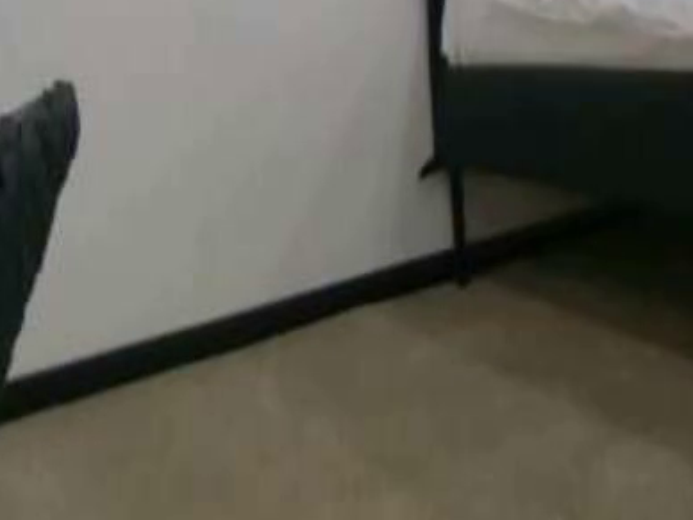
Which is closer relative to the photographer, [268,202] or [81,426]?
[81,426]

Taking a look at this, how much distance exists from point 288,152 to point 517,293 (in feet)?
1.46

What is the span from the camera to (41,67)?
126.6 cm

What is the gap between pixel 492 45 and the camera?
1388 millimetres

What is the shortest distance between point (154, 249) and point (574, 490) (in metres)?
0.71

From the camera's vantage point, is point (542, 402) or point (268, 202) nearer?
point (542, 402)

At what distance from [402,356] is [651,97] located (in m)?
0.47

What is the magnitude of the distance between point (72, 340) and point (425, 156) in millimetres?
671

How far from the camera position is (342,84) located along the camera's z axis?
1.51 m

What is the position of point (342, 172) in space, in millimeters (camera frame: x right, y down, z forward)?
(-5, -119, 1531)

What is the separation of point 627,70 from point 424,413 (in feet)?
1.44

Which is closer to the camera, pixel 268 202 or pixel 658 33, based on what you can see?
pixel 658 33

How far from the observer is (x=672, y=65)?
1.08 m

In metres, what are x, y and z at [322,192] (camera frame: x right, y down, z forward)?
(-0.039, -0.092, 1.513)

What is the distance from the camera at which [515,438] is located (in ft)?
3.57

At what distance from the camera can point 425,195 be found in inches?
63.90

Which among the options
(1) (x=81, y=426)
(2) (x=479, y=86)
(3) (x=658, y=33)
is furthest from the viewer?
(2) (x=479, y=86)

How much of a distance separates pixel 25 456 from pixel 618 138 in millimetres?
865

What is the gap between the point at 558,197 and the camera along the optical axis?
177.1cm

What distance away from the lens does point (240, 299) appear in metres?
1.45

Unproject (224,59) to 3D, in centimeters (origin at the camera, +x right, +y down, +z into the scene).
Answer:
(-19.6, -24.6, 139.9)

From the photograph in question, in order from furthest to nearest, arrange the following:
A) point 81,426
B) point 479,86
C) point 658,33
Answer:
point 479,86
point 81,426
point 658,33

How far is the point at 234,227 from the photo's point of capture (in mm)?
1439
